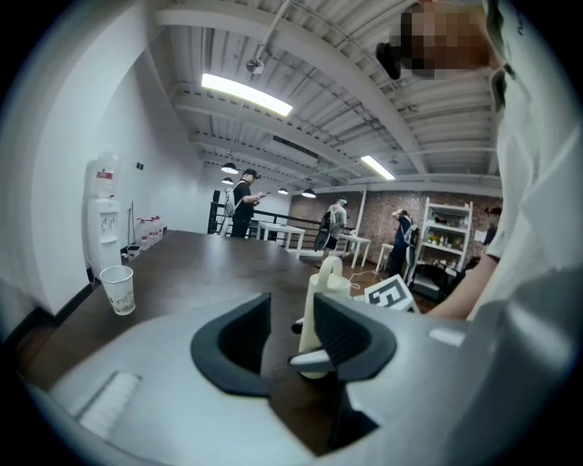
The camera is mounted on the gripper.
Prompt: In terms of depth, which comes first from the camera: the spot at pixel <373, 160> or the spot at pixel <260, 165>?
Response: The spot at pixel <373, 160>

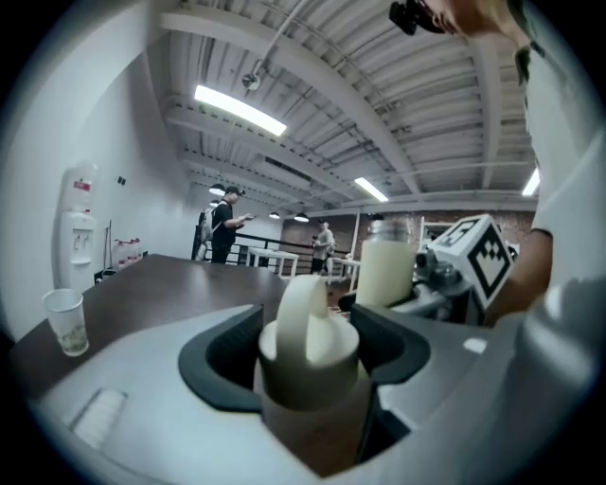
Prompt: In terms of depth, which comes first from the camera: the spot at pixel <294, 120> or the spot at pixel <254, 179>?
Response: The spot at pixel <294, 120>

